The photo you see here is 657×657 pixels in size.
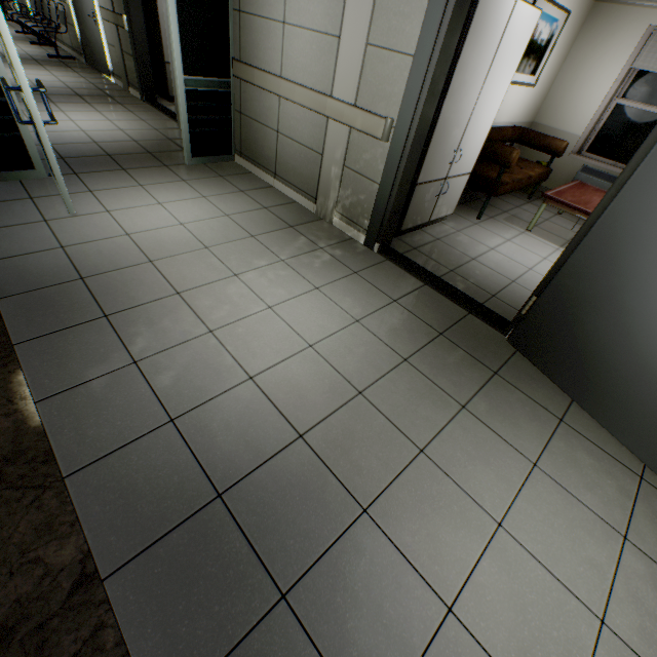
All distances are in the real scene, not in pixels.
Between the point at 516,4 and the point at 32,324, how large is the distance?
451 centimetres

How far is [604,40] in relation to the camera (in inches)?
201

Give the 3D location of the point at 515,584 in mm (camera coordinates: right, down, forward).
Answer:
(857, 1171, 1502)

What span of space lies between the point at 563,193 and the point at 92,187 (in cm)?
590

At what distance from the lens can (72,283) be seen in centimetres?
242

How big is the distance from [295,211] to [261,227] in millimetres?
608

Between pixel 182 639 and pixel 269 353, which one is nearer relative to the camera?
pixel 182 639

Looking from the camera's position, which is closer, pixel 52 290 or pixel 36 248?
pixel 52 290

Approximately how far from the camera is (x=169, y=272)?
2.71 metres

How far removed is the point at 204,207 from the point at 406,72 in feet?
7.64

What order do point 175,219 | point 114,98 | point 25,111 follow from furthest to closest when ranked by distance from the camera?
1. point 114,98
2. point 25,111
3. point 175,219

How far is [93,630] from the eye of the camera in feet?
3.85

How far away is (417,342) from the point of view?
2596 mm

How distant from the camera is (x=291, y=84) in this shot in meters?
3.47

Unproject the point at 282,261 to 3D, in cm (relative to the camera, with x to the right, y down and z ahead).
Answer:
(-43, -64, 311)

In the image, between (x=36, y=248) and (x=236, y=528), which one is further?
(x=36, y=248)

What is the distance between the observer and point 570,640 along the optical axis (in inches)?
54.6

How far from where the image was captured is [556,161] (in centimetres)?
608

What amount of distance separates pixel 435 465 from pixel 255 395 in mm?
1123

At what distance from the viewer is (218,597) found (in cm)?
129

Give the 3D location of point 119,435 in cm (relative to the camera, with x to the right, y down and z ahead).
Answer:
(-107, 55, 168)

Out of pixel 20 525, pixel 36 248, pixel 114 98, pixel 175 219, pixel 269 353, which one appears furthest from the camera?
pixel 114 98

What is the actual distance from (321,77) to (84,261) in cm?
275
